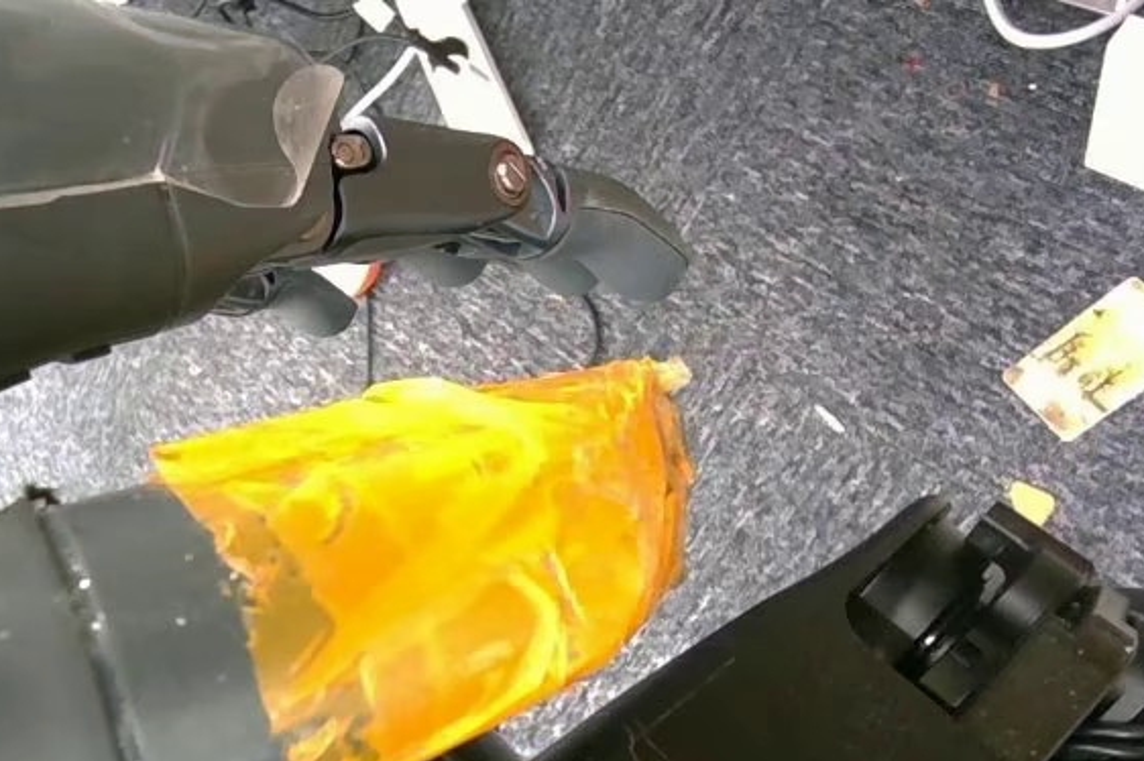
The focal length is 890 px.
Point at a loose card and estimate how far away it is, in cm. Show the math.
Position in the image: (1104, 357)
Opposite edges: (1074, 317), (1133, 397)
Span in the image = √((1133 − 1074)² + (397 − 317)²) = 99 px
Real span ≈ 5.2 cm
Distance = focal length × real span / span in the image = 890 × 5.2 / 99 = 46.7 cm
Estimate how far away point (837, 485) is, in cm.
54.7
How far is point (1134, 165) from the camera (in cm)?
44.4
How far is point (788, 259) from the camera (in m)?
0.57
